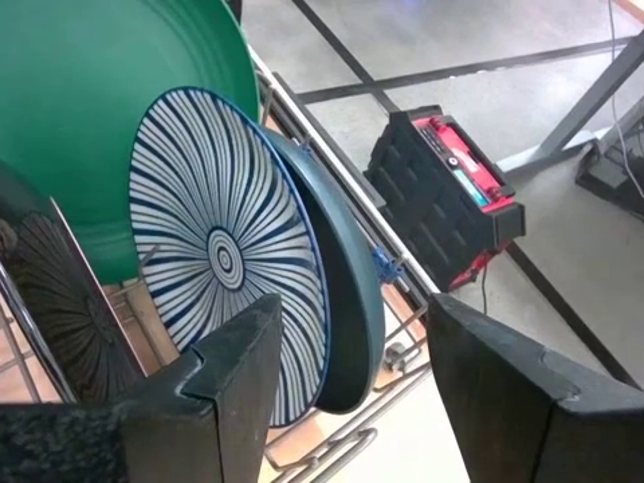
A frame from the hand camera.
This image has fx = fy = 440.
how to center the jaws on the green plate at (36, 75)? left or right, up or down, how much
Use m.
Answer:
Left 0.202 m / up 0.055 m.
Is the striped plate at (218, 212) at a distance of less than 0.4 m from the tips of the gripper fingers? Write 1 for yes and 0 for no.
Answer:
1
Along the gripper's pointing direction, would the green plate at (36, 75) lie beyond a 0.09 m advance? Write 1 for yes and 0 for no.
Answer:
1
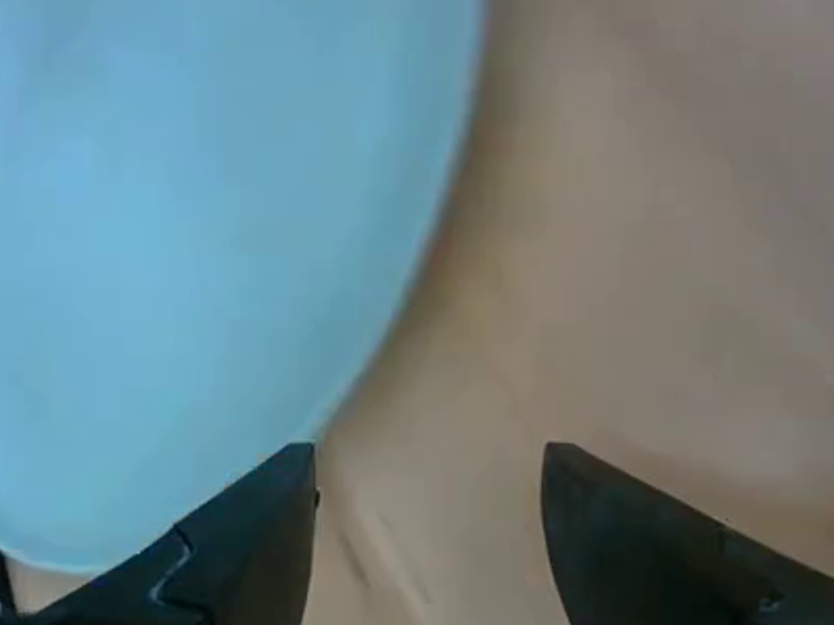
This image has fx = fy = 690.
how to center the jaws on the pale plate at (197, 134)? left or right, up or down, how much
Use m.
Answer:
Left 0.070 m / up 0.045 m.
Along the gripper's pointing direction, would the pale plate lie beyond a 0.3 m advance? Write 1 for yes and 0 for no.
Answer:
0
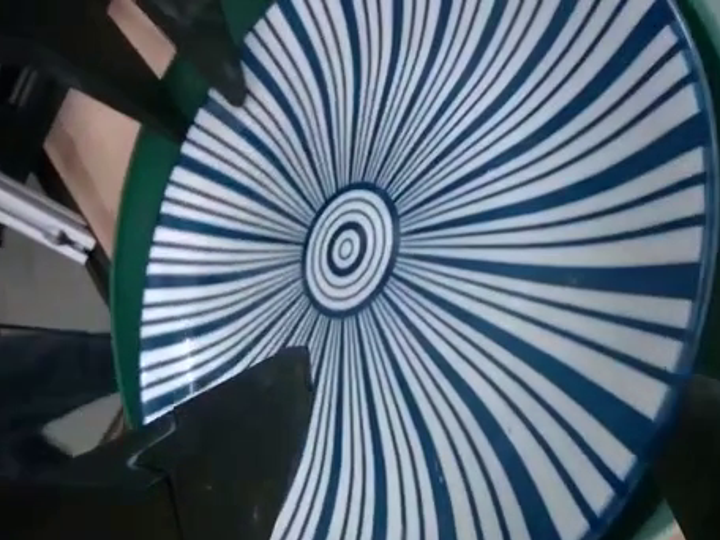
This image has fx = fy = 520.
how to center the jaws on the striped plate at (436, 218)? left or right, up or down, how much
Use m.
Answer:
Left 0.011 m / up 0.015 m.
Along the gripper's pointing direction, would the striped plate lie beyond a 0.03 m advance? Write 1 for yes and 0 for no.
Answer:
1
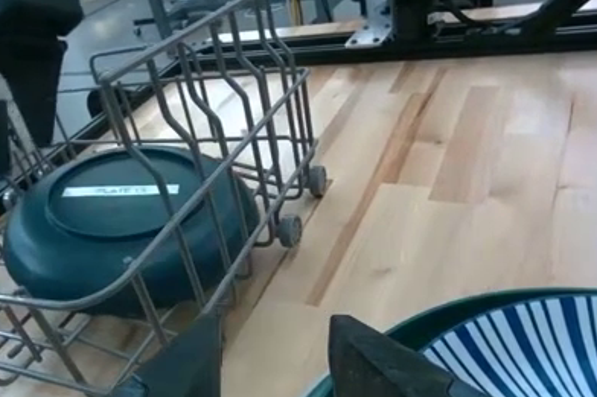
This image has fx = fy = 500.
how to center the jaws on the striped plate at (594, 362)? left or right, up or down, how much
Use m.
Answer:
Right 0.156 m / down 0.070 m.
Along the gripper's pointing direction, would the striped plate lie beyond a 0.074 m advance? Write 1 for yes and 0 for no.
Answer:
1
